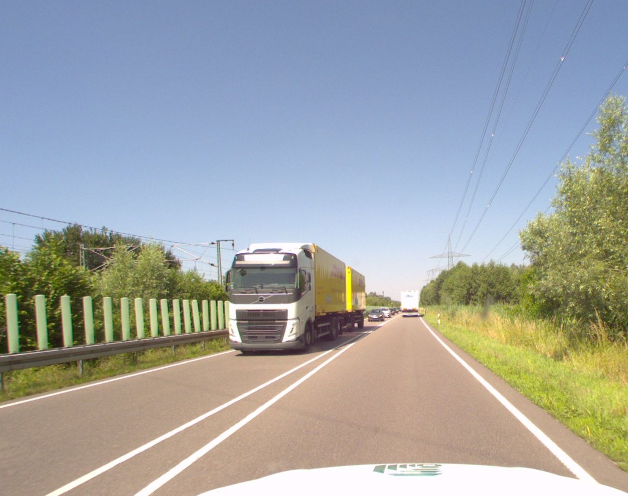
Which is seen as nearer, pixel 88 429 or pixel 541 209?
pixel 88 429

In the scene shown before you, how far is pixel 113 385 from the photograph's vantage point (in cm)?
969

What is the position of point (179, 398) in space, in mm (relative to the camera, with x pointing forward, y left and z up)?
(7752, 2294, -2643)

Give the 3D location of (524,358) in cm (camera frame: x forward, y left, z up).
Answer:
(988, -549, -281)

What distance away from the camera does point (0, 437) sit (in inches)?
232

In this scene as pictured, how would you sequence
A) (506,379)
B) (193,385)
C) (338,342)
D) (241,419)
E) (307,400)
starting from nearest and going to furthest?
(241,419), (307,400), (506,379), (193,385), (338,342)

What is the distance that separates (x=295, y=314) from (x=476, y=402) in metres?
9.64

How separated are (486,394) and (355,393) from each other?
2293 mm

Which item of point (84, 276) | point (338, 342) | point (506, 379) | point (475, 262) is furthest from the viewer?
point (475, 262)

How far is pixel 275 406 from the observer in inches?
260

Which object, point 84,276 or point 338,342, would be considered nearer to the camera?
point 84,276

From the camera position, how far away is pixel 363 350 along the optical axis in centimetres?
1463

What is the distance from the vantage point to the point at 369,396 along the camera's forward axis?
6832mm

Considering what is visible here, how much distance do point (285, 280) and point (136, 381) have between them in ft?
26.6

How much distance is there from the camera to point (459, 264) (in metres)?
57.8

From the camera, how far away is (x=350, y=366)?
11.0 meters

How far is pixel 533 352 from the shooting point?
11.3 m

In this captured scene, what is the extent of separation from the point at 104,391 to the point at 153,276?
38.3 feet

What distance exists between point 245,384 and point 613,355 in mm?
7501

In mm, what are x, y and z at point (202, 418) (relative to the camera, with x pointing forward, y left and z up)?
(6136, 1534, -2393)

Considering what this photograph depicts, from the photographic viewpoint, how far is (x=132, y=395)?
845cm

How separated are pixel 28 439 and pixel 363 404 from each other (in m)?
4.24

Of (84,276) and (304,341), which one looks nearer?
(304,341)
